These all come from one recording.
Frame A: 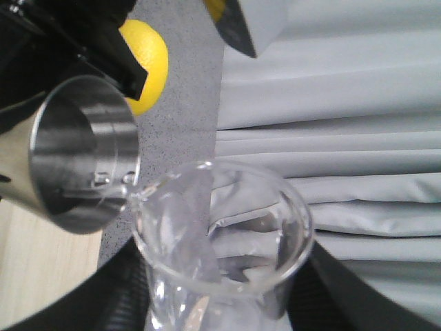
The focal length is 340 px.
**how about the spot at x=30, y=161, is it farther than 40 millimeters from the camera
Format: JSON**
{"estimate": true}

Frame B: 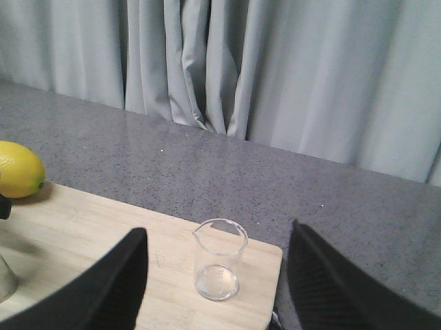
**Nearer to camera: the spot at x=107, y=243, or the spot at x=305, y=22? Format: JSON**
{"estimate": "spot at x=107, y=243"}

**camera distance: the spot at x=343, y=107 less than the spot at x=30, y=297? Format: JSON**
{"estimate": false}

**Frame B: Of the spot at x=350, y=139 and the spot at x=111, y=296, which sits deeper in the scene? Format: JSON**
{"estimate": "spot at x=350, y=139"}

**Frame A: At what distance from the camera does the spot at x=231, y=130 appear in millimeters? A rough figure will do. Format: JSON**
{"estimate_mm": 672}

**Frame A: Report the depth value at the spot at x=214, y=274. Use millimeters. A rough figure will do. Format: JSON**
{"estimate_mm": 131}

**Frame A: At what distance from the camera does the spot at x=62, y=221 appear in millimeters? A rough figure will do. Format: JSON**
{"estimate_mm": 94}

